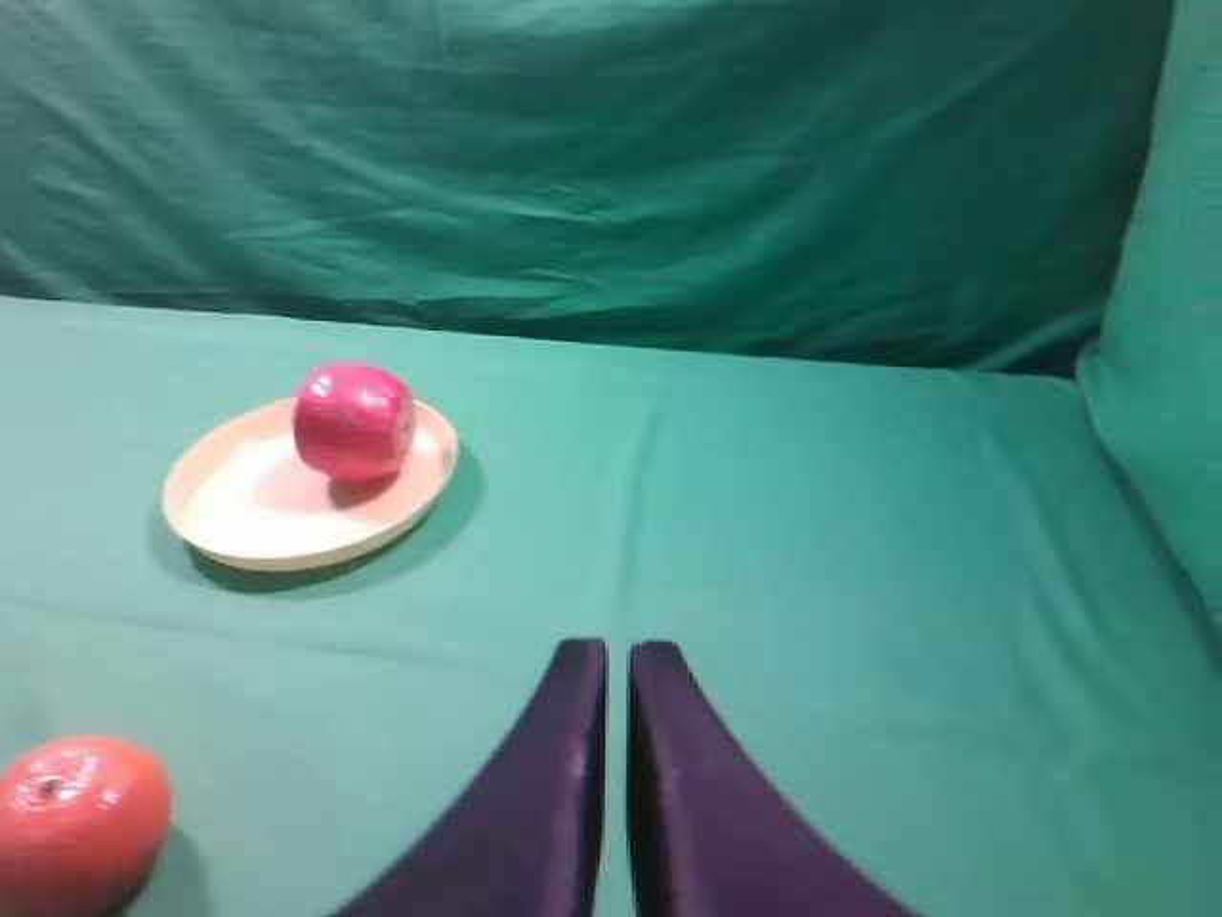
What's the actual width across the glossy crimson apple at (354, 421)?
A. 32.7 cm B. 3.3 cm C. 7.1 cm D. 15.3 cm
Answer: C. 7.1 cm
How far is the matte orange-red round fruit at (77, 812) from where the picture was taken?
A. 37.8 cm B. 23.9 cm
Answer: A. 37.8 cm
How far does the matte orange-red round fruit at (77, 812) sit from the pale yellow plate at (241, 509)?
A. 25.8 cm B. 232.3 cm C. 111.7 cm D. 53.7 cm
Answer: A. 25.8 cm
